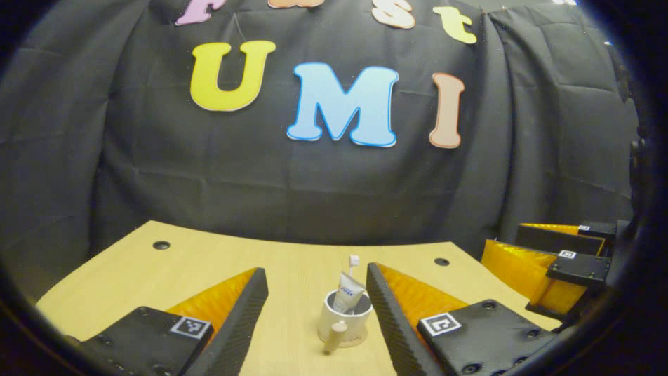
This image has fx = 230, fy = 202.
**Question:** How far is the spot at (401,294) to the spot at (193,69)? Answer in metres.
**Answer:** 0.848 metres

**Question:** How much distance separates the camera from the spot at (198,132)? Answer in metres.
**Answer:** 0.606 metres

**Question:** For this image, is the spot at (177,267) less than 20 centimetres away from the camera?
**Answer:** No

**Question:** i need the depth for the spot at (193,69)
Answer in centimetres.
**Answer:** 54.8 centimetres

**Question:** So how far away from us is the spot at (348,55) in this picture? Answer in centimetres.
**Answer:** 59.3 centimetres

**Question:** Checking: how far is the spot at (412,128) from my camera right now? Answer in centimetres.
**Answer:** 67.0 centimetres

